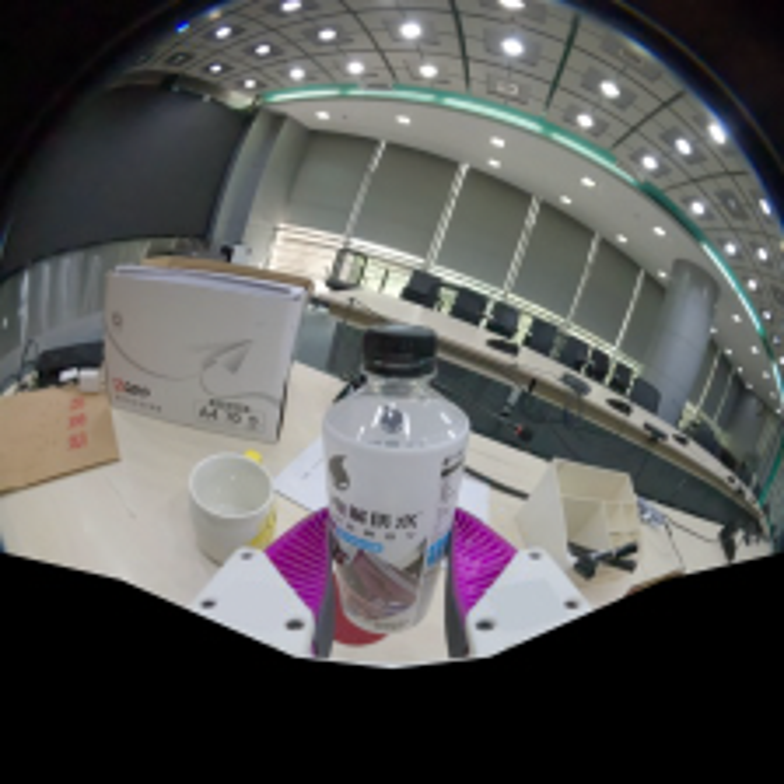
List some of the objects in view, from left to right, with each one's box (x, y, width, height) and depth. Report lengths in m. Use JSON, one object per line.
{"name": "white cardboard box", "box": [105, 266, 203, 175], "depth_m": 0.338}
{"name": "white mug", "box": [189, 452, 87, 112], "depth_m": 0.283}
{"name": "white paper sheet", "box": [273, 438, 217, 84], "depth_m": 0.383}
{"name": "black office chair", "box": [326, 248, 42, 42], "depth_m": 4.529}
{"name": "black office chair", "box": [399, 270, 42, 38], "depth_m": 4.371}
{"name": "black office chair", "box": [448, 287, 38, 39], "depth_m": 4.414}
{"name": "black office chair", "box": [486, 301, 36, 39], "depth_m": 4.526}
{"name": "beige desk organizer", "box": [518, 458, 126, 123], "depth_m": 0.370}
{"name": "black office chair", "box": [525, 318, 31, 39], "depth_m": 4.402}
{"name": "black office chair", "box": [556, 336, 32, 35], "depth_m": 4.540}
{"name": "black office chair", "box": [584, 350, 25, 32], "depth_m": 4.782}
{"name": "black office chair", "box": [609, 364, 25, 32], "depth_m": 4.767}
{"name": "black office chair", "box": [630, 378, 32, 35], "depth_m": 2.516}

